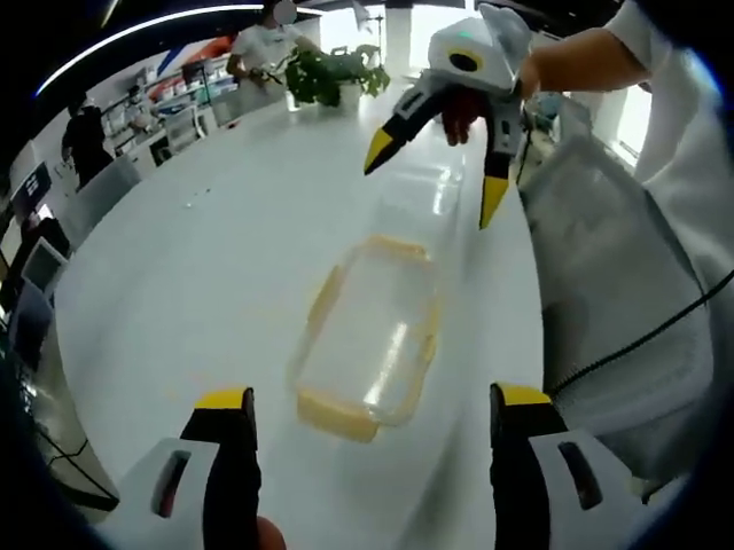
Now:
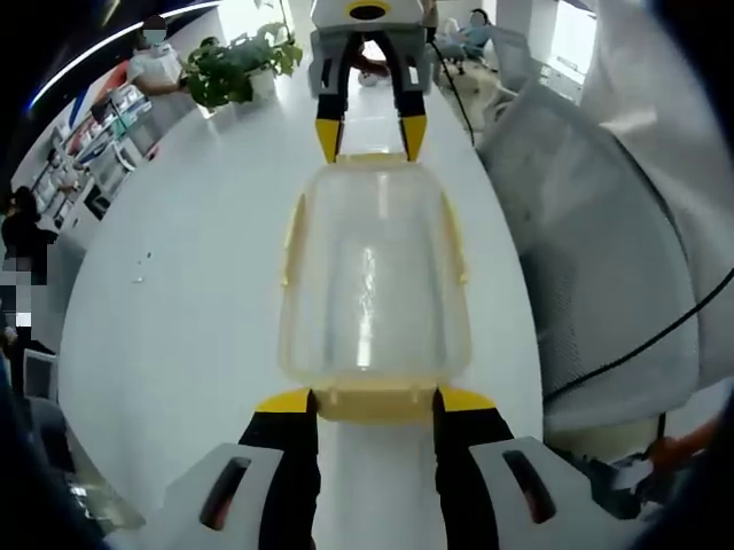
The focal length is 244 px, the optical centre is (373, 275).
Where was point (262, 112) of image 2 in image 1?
[341, 121]
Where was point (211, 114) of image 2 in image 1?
[296, 108]
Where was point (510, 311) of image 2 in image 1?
[521, 311]
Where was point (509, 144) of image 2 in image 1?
[547, 186]
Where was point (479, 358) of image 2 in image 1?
[484, 341]
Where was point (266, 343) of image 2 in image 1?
[289, 273]
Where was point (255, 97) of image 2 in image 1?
[340, 105]
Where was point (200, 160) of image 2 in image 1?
[277, 139]
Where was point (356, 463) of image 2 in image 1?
[325, 407]
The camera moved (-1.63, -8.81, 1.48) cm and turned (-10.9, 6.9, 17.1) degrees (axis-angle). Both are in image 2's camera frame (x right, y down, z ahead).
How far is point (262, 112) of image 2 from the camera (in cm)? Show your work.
Same point in image 1: (341, 121)
Lens distortion: too large to triangulate
Depth: about 51.9 cm
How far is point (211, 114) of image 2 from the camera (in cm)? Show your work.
Same point in image 1: (296, 108)
Lens distortion: too large to triangulate
Depth: about 60.8 cm
